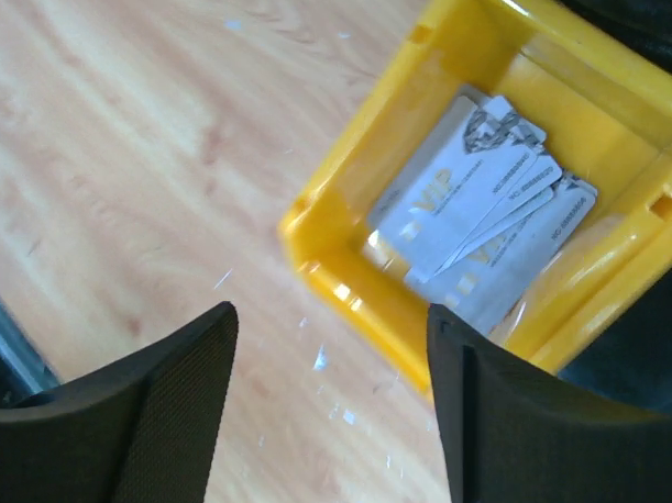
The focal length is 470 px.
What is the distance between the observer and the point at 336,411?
0.320 m

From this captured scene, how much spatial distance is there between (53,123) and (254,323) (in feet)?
0.815

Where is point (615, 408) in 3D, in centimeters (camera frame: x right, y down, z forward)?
(4.2, 2.3, 6.9)

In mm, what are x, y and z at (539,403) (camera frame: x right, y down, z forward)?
(30, 23, 69)

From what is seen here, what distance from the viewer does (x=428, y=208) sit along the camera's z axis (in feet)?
0.865

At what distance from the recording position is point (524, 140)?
23.6cm

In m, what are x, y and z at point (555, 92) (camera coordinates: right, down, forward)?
(0.111, -0.080, 0.233)

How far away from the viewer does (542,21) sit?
0.166 metres

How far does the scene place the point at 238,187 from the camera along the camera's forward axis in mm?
330

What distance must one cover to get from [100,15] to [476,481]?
0.409 m

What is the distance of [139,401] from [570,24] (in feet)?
0.582

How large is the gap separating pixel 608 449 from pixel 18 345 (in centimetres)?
55.0

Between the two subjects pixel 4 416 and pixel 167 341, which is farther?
pixel 167 341

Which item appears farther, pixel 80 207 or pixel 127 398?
pixel 80 207

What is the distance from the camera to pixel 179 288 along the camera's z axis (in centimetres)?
36.7

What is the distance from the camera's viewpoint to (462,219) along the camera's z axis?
0.255m

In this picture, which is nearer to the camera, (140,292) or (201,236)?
(201,236)

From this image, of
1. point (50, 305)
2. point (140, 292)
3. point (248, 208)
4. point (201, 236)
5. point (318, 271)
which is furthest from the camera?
point (50, 305)

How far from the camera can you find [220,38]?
32.0 centimetres

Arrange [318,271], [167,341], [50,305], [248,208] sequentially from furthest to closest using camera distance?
1. [50,305]
2. [248,208]
3. [318,271]
4. [167,341]

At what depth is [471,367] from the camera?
0.094m

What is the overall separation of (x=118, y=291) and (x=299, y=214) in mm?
244

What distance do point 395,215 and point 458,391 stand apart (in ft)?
0.580
